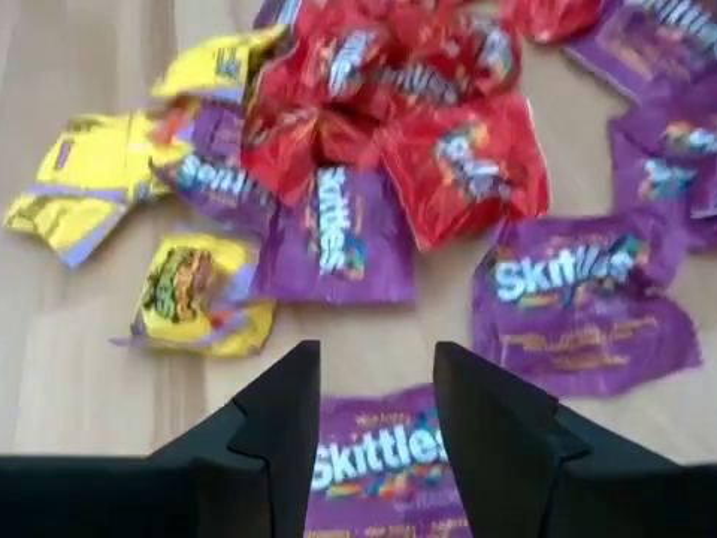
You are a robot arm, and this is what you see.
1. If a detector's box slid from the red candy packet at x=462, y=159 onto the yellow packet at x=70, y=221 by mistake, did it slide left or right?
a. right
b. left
b
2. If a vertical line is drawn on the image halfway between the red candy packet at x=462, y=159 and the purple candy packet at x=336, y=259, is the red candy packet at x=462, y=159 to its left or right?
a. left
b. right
b
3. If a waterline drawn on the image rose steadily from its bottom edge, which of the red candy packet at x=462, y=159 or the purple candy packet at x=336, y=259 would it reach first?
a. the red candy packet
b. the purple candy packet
b
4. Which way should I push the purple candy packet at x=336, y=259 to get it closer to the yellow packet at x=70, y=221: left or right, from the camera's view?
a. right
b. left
b
